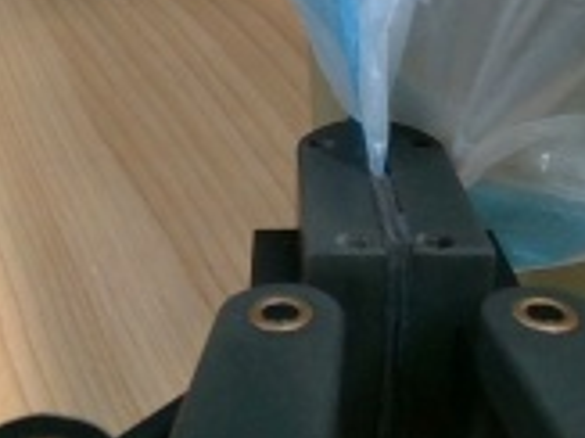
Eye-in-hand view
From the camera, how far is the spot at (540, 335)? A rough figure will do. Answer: 7 cm.
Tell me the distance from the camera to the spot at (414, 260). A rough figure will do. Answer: 8 cm.
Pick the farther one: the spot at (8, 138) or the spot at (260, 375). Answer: The spot at (8, 138).
